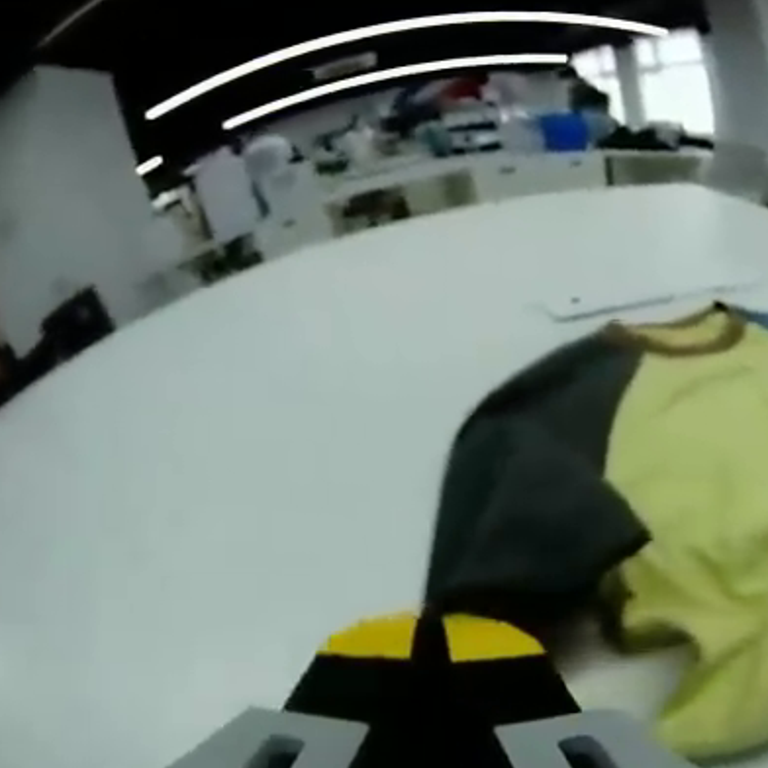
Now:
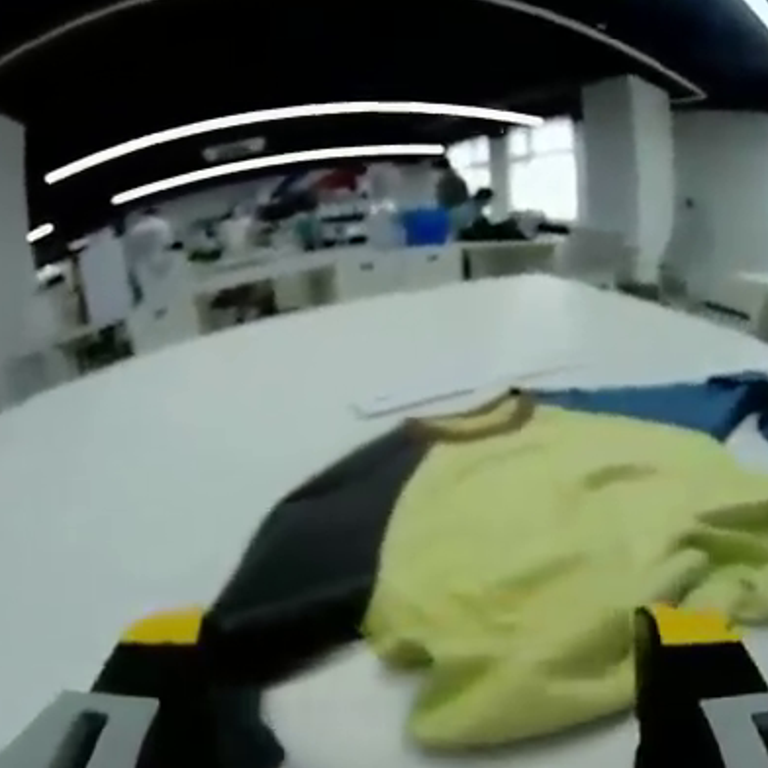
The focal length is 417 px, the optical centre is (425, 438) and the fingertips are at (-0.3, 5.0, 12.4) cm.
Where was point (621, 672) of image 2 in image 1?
out of view
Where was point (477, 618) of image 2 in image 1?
[719, 583]
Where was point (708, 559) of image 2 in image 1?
out of view
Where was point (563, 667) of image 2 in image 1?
out of view
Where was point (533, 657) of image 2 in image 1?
out of view
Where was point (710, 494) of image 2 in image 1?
out of view
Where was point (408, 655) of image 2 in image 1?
[655, 629]
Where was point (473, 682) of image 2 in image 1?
[725, 671]
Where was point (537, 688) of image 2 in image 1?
out of view
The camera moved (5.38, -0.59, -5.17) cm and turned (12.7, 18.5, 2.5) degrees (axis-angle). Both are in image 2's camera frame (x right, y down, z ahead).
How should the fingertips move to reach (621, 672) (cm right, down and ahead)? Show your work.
Match in image 1: out of view, so can't triangulate
Depth by eye: about 15.8 cm
Right of the camera: about 9.3 cm
Down from the camera: about 11.0 cm
Offset = (right, down, depth) - fingertips = (9.3, 11.0, 15.8) - (-0.3, 5.0, 12.4) = (9.6, 6.0, 3.4) cm
Would closing now pinch that exact spot? no
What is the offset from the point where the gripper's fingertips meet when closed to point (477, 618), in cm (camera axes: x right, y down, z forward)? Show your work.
Match in image 1: (719, 583)
Lens distortion: too large to triangulate
Depth by eye: about 20.2 cm
Right of the camera: about 2.7 cm
Down from the camera: about 9.3 cm
Offset = (right, down, depth) - fingertips = (2.7, 9.3, 20.2) - (-0.3, 5.0, 12.4) = (3.0, 4.3, 7.8) cm
Would closing now pinch that exact spot? no
